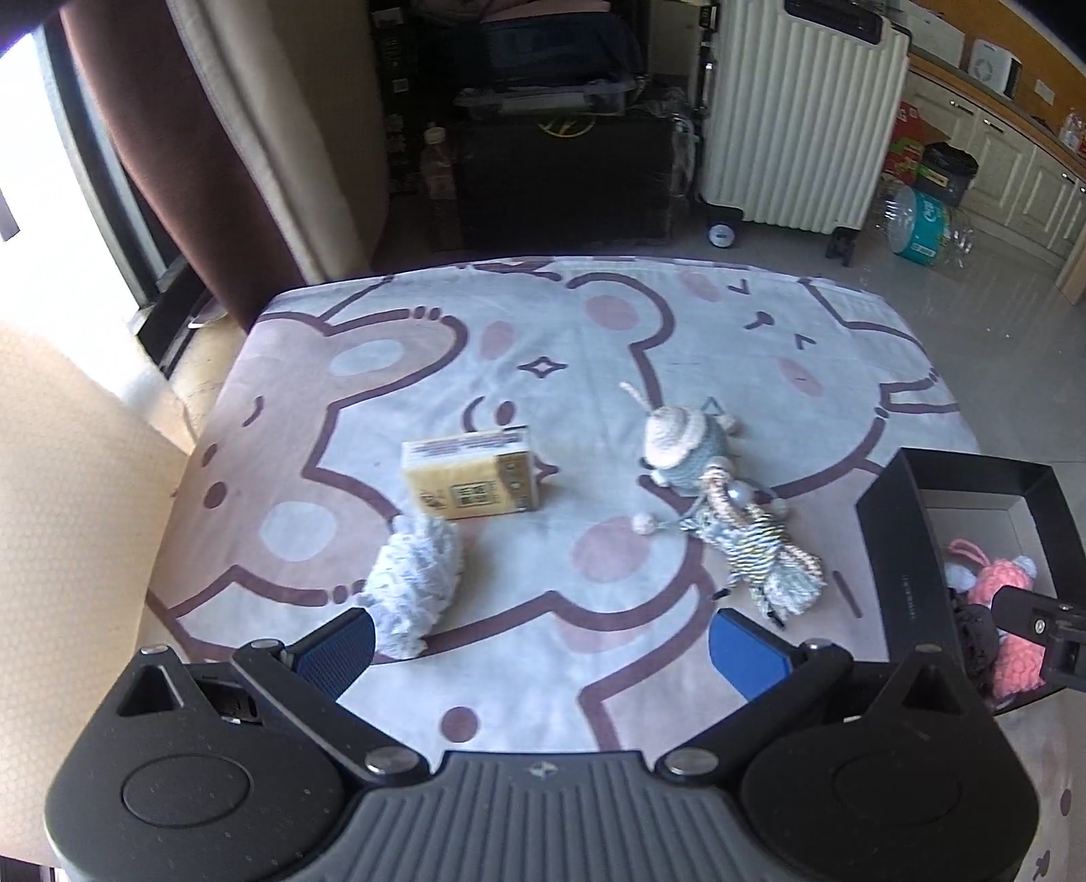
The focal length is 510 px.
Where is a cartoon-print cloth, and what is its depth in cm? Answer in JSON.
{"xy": [571, 641], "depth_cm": 27.3}
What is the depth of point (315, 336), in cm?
42.6
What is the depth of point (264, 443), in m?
0.363
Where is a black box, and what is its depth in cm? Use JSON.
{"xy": [929, 488], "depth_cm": 29.1}
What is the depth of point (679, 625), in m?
0.276
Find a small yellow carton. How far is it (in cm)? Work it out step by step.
Position in the image: (476, 473)
Edges: (408, 483), (532, 467)
Size in the image = √((532 - 408)² + (483 - 467)²) = 125 px
True size ≈ 7.2 cm
Distance = focal length × true size / size in the image = 510 × 7.2 / 125 = 29.4 cm
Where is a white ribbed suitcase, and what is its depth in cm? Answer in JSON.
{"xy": [805, 99], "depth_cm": 54.2}
